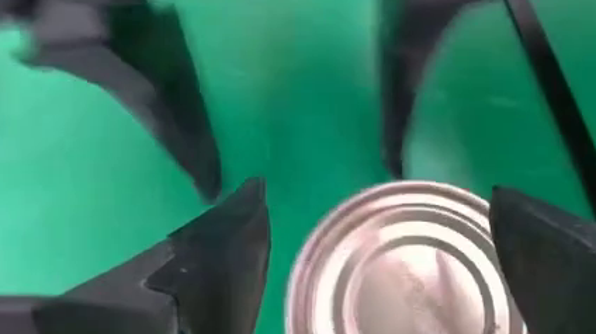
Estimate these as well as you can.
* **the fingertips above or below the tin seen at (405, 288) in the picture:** above
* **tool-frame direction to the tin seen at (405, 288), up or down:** down
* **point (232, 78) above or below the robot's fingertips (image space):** above
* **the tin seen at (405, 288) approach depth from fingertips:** 1.4 inches
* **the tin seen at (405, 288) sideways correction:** 0.5 inches to the right
